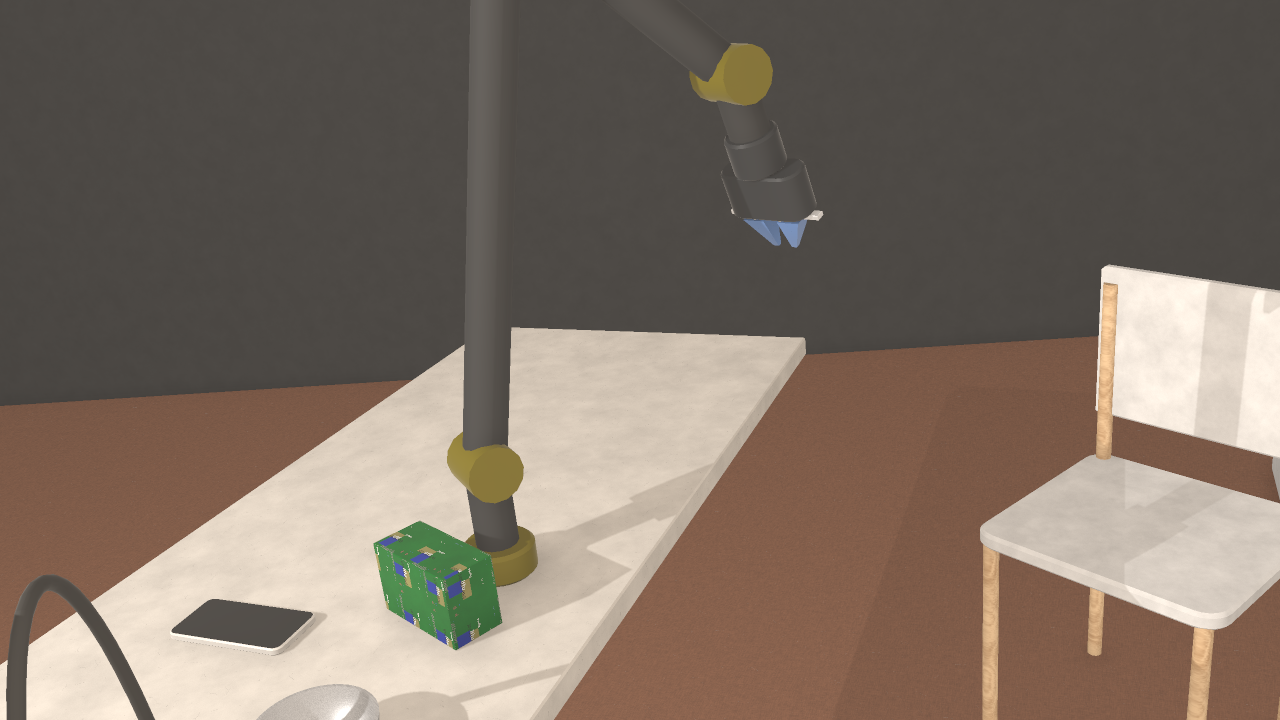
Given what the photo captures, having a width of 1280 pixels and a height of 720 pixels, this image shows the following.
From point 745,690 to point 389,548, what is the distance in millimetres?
1441

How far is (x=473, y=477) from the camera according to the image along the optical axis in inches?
44.90

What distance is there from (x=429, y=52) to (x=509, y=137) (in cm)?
304.3

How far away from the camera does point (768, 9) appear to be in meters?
3.779

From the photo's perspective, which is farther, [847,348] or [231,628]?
[847,348]

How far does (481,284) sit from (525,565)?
1.007ft

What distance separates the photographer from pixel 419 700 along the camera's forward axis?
3.350ft

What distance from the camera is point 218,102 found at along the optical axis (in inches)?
159.90

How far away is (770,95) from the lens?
387.9 centimetres

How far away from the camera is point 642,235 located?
13.443ft

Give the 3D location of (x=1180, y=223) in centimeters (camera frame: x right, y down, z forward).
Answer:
(187.9, -47.4, 391.0)

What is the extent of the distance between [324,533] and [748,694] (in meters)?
1.296

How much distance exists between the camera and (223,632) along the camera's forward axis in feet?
3.763

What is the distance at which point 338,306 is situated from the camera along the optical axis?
430.5cm

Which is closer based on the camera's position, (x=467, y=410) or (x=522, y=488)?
(x=467, y=410)

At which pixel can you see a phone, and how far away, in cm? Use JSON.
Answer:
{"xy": [243, 626], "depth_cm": 115.4}

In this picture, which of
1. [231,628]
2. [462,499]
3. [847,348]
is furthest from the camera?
[847,348]

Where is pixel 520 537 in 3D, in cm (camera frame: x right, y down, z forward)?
(-12.9, 19.2, 121.4)
